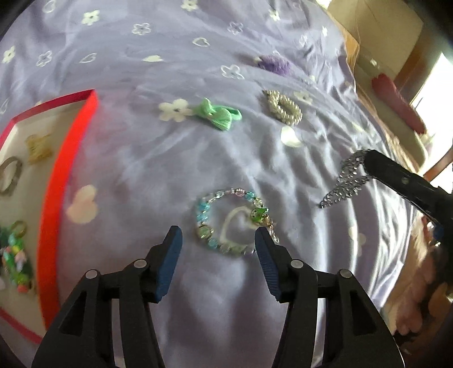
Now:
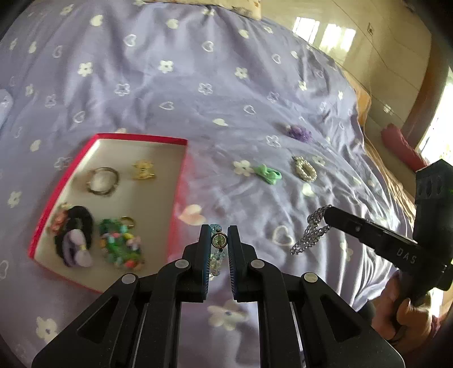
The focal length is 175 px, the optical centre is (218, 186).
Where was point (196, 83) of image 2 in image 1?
[129, 25]
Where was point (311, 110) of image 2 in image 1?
[288, 44]
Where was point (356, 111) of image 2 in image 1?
[345, 52]
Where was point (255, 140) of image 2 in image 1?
[203, 72]
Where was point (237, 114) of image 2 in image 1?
[181, 48]
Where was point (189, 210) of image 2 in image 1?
[81, 196]
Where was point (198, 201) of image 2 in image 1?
[92, 179]
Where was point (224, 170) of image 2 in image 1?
[142, 118]
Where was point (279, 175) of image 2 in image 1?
[238, 115]
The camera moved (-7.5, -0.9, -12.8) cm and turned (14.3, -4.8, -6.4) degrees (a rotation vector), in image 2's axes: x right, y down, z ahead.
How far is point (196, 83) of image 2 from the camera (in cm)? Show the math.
Match in image 1: (129, 25)
Lens distortion: too large to triangulate
Depth ≈ 45.7 cm
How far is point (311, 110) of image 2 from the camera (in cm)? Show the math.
Match in image 1: (288, 44)
Lens distortion: too large to triangulate
Depth ≈ 58.1 cm
